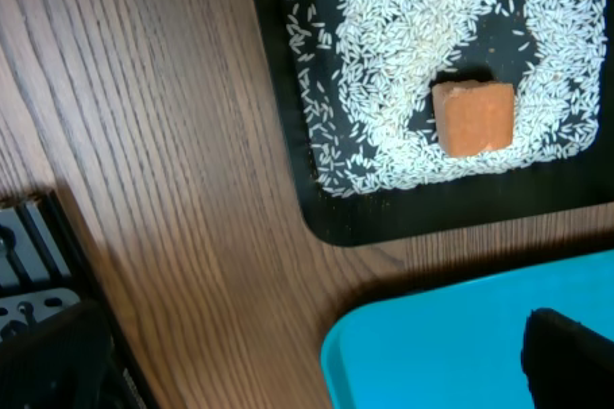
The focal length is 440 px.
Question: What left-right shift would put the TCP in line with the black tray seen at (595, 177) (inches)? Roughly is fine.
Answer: 7 to the right

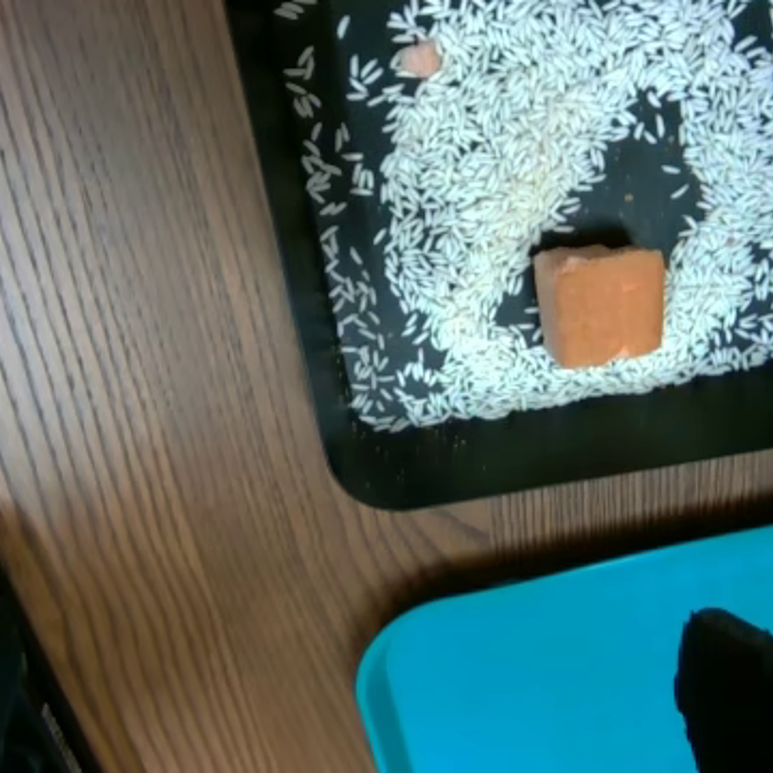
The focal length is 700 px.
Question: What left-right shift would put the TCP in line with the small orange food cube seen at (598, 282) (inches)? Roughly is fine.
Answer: 3 to the right

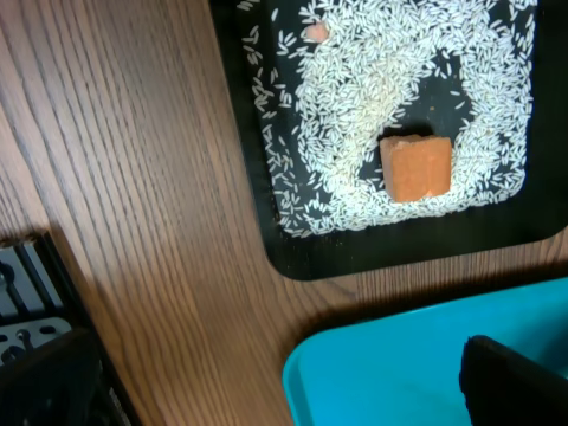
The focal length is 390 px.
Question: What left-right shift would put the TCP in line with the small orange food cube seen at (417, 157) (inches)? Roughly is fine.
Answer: 3 to the right

